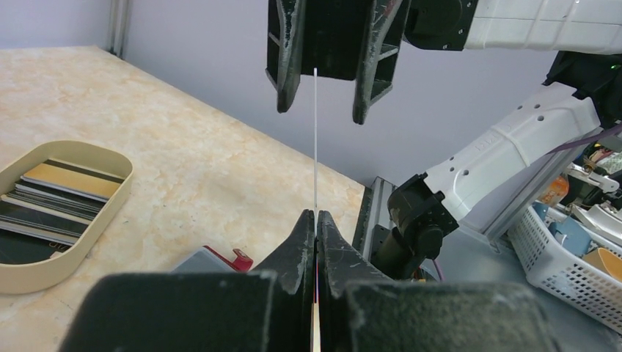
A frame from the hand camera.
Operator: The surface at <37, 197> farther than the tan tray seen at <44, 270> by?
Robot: 64 mm
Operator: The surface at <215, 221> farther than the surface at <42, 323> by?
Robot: 176 mm
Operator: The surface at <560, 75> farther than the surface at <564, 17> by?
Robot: 76 mm
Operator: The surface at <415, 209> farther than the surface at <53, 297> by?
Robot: 135 mm
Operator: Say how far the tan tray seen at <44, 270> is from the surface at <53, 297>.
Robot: 35 mm
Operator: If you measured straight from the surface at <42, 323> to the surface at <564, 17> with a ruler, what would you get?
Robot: 532 mm
